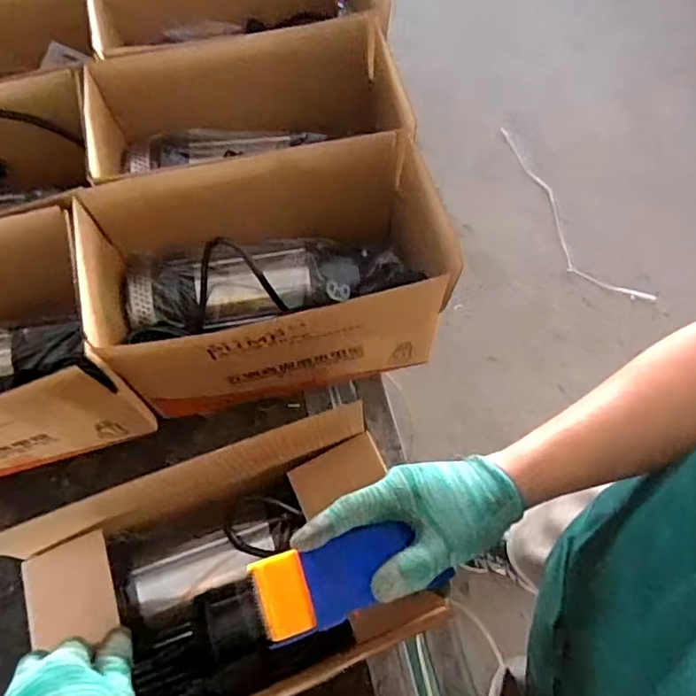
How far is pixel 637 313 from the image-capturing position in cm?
159.9

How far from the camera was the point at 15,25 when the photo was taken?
2.499 feet

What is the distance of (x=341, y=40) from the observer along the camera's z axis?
0.68 m

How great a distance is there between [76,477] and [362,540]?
0.42 m

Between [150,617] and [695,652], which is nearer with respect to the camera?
[695,652]

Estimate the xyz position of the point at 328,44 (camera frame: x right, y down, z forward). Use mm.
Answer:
(-22, -355, 685)

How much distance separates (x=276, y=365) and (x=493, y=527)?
0.29m

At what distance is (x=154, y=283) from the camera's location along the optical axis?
2.089 feet

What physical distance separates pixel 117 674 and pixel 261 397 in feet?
1.12

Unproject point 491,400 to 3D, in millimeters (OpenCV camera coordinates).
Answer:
(340, 125, 1392)

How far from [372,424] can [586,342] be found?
3.329ft

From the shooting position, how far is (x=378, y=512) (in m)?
0.43

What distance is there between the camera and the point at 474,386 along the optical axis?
1431 millimetres

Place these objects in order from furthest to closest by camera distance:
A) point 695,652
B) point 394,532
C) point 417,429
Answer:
1. point 417,429
2. point 394,532
3. point 695,652

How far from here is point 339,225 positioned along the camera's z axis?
2.319 ft

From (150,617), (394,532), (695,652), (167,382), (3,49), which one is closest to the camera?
(695,652)

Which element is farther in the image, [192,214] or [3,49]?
[3,49]

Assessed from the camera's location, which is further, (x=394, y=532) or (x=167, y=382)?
(x=167, y=382)

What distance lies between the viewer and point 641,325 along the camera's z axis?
5.199ft

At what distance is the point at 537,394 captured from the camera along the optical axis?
138.4 cm

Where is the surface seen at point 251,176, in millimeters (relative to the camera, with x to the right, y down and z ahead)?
(-101, -179, 610)

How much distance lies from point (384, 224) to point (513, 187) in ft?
3.82

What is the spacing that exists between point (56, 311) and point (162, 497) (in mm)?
338
